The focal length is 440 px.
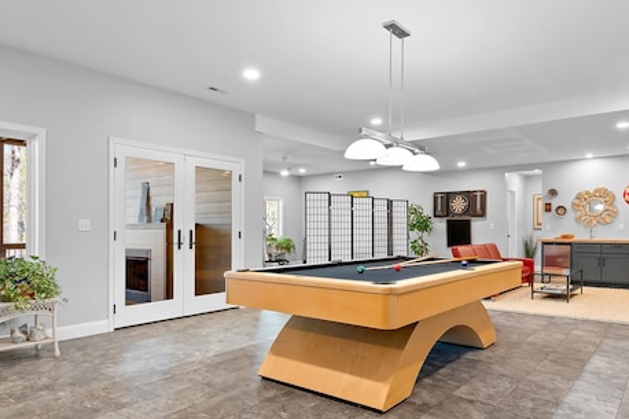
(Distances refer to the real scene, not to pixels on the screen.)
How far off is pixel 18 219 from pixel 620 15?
6.99 m

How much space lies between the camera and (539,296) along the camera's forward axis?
22.4 feet

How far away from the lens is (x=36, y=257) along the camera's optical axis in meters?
3.95

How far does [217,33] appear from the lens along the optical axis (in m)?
3.83

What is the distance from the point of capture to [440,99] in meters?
5.43

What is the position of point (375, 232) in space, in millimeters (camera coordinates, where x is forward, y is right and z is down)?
(8983, 1264, 487)

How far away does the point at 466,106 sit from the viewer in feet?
18.7

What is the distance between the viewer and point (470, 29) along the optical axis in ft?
11.8

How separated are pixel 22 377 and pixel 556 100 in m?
6.09

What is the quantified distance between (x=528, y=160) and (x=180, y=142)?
676 cm

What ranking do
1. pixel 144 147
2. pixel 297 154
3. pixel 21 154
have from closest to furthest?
pixel 144 147
pixel 21 154
pixel 297 154

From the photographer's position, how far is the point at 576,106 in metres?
5.25

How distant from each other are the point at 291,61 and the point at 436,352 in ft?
9.96

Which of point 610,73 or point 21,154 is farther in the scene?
point 21,154

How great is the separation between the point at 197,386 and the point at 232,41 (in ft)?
9.31

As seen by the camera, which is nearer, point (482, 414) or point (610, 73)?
point (482, 414)

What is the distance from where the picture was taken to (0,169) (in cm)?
599

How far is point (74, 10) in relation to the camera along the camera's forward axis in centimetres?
349

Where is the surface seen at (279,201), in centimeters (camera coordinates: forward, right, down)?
(1199, -92, -21)

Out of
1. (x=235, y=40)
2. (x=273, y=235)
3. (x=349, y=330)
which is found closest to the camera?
(x=349, y=330)

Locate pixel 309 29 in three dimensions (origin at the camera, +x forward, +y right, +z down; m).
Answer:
(3.68, -0.03, -1.46)

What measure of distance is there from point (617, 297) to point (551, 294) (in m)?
1.01

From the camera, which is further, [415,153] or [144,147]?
[144,147]
